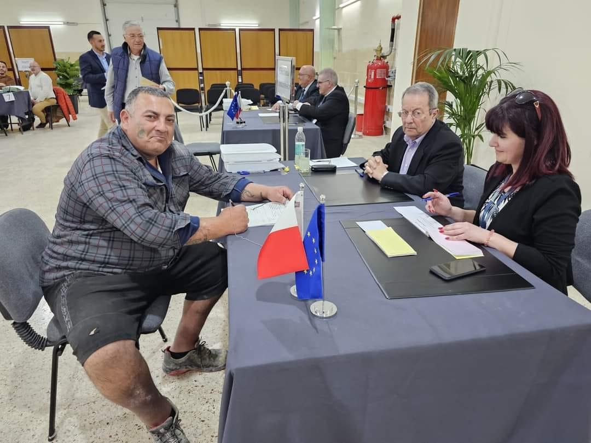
Depth comparison between the black desk mat seen at x=420, y=263 and the worn sneaker seen at x=195, y=360: which is farther? Use a full sentence. -> Between the worn sneaker seen at x=195, y=360 and the black desk mat seen at x=420, y=263, the one that lies farther from the camera is the worn sneaker.
Depth comparison between the white document seen at x=435, y=233 and the spot at x=236, y=322: which is farther? Use a full sentence. -> Between the spot at x=236, y=322 and the white document seen at x=435, y=233, the one that lies farther from the camera is the white document seen at x=435, y=233.
Depth comparison between the spot at x=579, y=38 and the yellow paper seen at x=390, y=242: which is farther? Use a full sentence. -> Between the yellow paper seen at x=390, y=242 and the spot at x=579, y=38, the one that lies farther from the camera is the spot at x=579, y=38.
